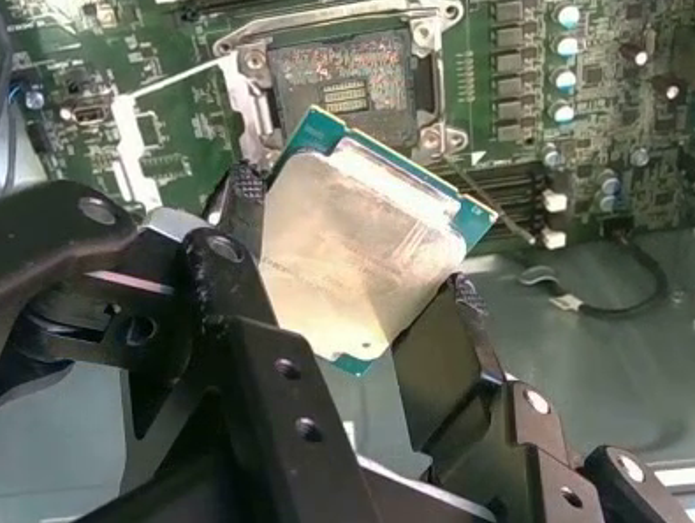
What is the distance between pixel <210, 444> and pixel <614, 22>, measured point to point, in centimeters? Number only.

27.2

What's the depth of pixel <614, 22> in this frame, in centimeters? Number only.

29.4

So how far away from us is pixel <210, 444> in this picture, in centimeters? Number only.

8.4

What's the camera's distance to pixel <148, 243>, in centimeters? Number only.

11.2

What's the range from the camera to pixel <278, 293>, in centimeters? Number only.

14.9

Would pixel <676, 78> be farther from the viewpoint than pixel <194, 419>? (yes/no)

yes

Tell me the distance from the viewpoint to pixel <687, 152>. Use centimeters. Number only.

31.8

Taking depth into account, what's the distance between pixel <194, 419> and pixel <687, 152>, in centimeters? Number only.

29.1

